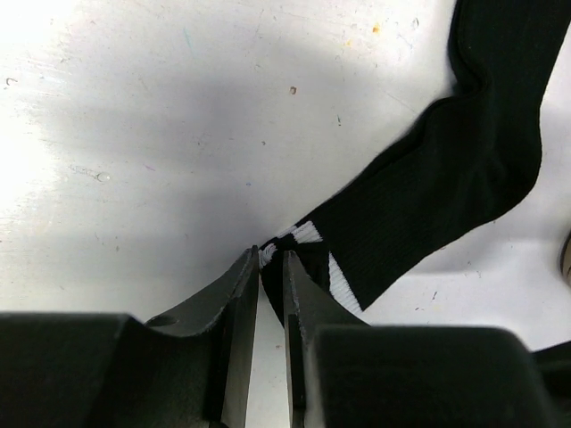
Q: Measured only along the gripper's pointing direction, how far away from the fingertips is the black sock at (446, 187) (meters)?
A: 0.051
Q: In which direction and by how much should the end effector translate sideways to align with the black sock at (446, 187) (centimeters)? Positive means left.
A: -9.2
